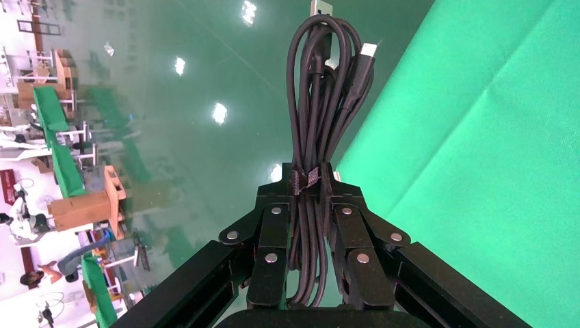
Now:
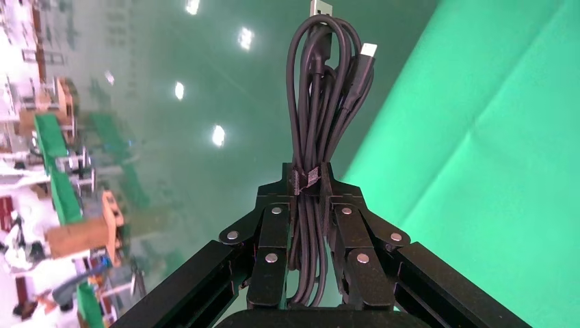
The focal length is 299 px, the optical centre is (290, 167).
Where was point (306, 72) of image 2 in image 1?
on the gripper
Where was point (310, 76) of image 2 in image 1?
on the gripper
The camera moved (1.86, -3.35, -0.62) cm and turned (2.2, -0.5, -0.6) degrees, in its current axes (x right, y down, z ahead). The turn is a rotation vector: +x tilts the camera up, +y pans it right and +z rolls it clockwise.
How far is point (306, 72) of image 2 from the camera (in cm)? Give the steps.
Match in image 1: it moves with the camera, so can't triangulate
Depth ≈ 15.2 cm
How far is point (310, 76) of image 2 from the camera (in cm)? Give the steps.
Match in image 1: it moves with the camera, so can't triangulate
Depth ≈ 15.3 cm
